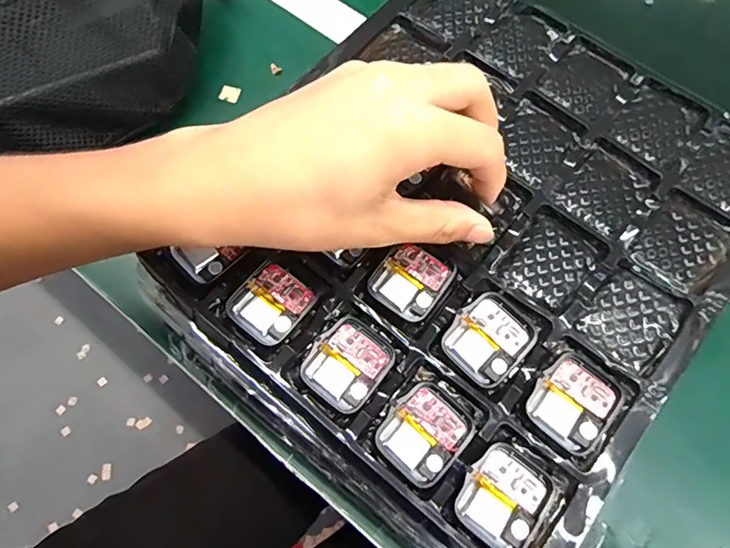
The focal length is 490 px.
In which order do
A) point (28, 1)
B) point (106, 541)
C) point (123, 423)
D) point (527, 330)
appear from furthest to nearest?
point (123, 423)
point (106, 541)
point (28, 1)
point (527, 330)

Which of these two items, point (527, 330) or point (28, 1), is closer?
point (527, 330)

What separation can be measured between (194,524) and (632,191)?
1.610 ft

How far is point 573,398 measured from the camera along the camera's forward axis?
24.4cm

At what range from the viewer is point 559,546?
0.722 feet

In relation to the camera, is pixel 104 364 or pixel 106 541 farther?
pixel 104 364

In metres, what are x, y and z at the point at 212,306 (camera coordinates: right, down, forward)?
(-0.080, 0.017, 0.259)

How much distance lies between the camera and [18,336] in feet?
3.35

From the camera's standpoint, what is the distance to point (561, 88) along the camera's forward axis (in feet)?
1.02

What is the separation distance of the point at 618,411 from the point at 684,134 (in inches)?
6.97

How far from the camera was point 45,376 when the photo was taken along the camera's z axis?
3.302 feet

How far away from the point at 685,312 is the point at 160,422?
981mm

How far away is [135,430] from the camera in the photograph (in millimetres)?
991

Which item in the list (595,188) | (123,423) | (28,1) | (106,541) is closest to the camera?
(595,188)

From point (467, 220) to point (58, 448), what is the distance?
1.05 meters

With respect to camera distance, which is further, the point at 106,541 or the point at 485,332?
the point at 106,541

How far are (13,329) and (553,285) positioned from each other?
112.4 centimetres

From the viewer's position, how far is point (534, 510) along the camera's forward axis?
0.23 metres

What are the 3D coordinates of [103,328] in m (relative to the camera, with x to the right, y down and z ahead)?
(-0.555, 0.115, 1.049)

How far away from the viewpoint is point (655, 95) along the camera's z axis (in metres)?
0.31

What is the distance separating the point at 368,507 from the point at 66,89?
35.1cm

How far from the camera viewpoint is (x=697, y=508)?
0.33m

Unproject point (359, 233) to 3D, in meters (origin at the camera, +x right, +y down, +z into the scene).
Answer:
(-0.002, -0.018, 0.218)
